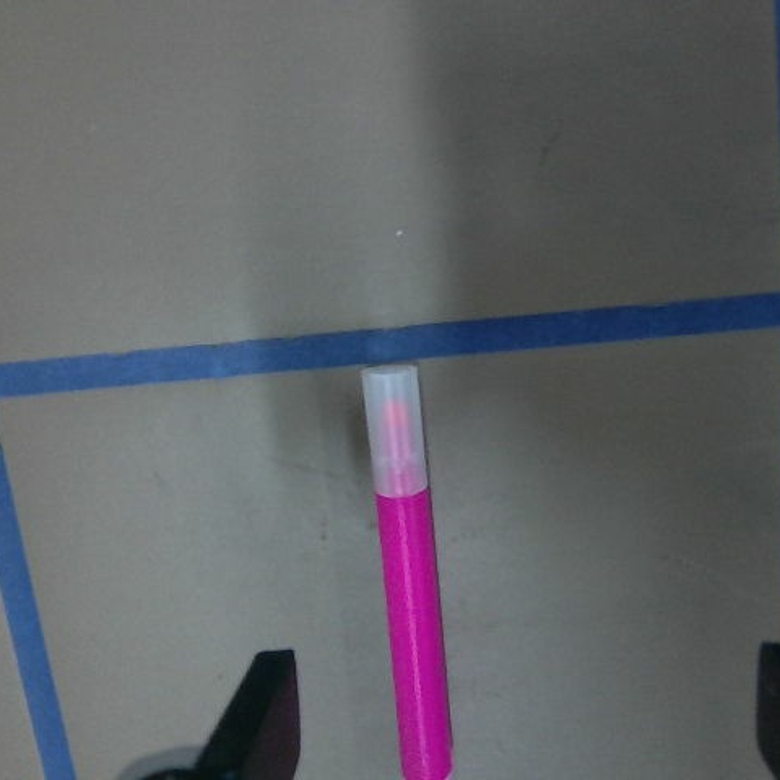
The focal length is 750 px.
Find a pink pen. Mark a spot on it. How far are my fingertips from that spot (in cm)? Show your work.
Where the fingertips would meet: at (522, 663), depth ~ 16.0 cm
Pink pen: at (411, 636), depth ~ 22.7 cm
Ahead = object depth - fingertip depth = 22.7 - 16.0 = 6.7 cm
Right of the fingertips ~ -2.8 cm
Down from the fingertips ~ 1.6 cm
Total distance = sqrt(ahead**2 + right**2 + down**2) = sqrt(6.7**2 + (-2.8)**2 + 1.6**2) = 7.4 cm
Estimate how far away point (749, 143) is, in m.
0.207
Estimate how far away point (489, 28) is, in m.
0.202
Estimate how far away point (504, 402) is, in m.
0.221
